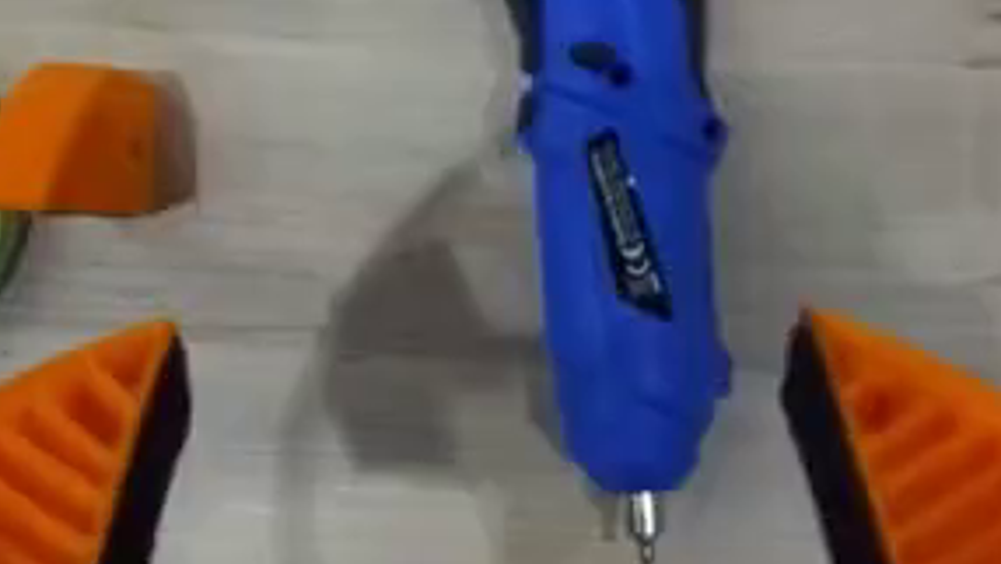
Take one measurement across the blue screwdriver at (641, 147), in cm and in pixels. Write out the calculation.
Physical size ≈ 5.3 cm
Opposite edges: (532, 161), (723, 137)
Apparent size = sqrt((723 - 532)^2 + (161 - 137)^2) = 193 px
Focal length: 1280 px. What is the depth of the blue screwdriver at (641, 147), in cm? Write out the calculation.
Depth = focal length * physical size / apparent size = 1280 * 5.3 / 193 = 35.2 cm
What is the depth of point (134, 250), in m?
0.380
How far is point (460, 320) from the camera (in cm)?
37.7
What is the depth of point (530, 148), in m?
0.342
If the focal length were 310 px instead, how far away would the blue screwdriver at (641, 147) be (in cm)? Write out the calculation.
Depth = focal length * physical size / apparent size = 310 * 5.3 / 193 = 8.5 cm
